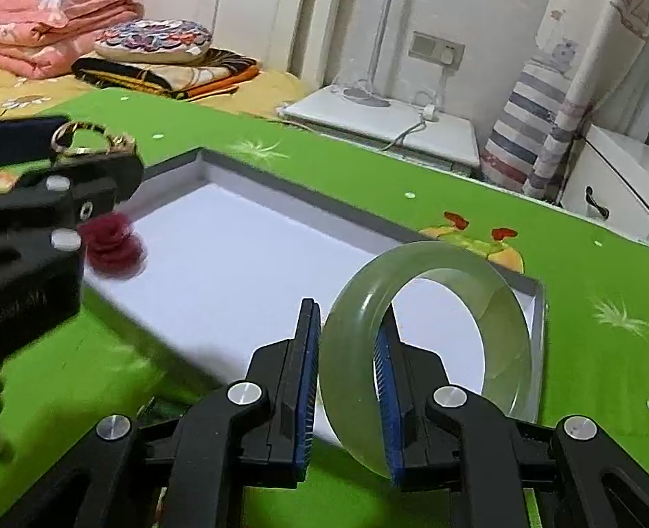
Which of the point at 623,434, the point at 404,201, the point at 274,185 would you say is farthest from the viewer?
the point at 404,201

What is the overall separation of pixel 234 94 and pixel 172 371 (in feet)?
3.575

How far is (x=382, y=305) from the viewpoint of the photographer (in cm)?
11.6

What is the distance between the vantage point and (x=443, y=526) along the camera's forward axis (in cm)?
15.7

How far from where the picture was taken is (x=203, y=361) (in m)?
0.210

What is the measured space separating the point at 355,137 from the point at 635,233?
718mm

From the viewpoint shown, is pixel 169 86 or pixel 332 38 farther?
pixel 332 38

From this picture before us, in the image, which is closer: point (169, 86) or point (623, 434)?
point (623, 434)

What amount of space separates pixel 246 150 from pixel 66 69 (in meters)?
1.114

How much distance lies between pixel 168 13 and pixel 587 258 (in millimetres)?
1619

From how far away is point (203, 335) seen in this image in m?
0.224

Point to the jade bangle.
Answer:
[427, 355]

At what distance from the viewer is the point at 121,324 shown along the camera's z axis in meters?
0.196

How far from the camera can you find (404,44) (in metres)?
1.237

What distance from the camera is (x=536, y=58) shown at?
91.6 centimetres

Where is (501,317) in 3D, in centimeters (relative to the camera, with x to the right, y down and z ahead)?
(5.7, 1.8, 12.9)

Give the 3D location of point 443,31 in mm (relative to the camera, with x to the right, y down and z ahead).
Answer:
(381, -737, 1177)

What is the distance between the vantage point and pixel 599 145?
69.2 cm
